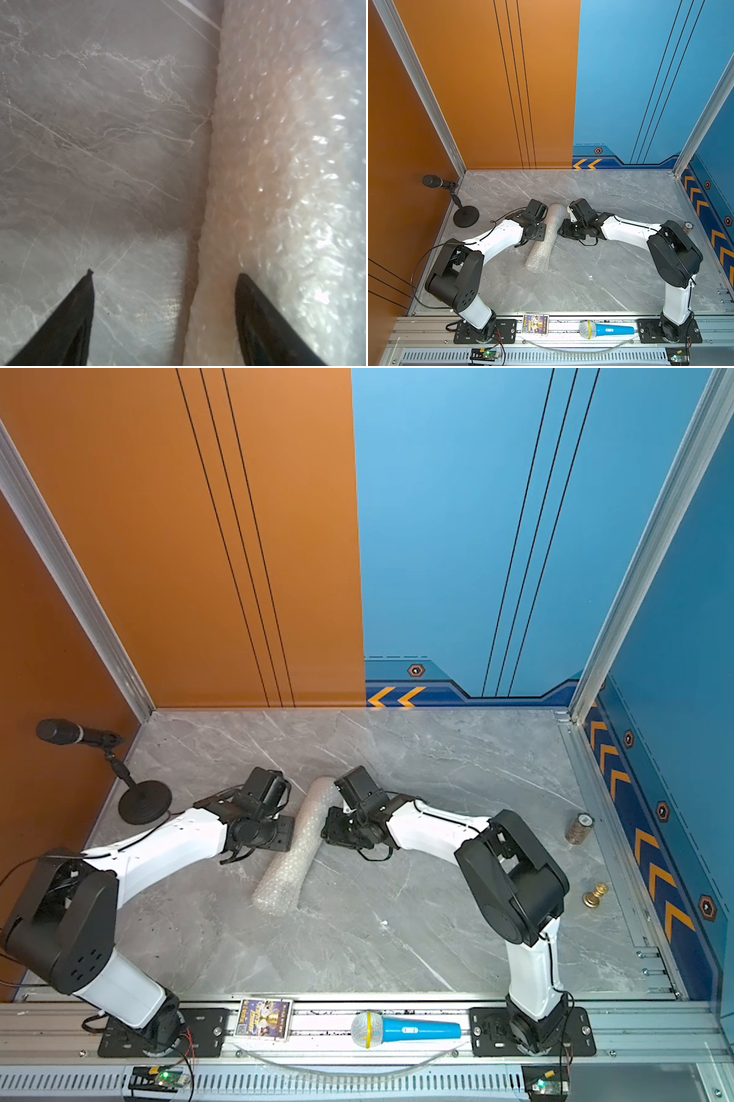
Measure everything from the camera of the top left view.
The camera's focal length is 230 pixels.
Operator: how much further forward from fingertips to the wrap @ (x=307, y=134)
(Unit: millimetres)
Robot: Around 24 mm forward.
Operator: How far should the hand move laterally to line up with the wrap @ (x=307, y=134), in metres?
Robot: That's 0.055 m right.
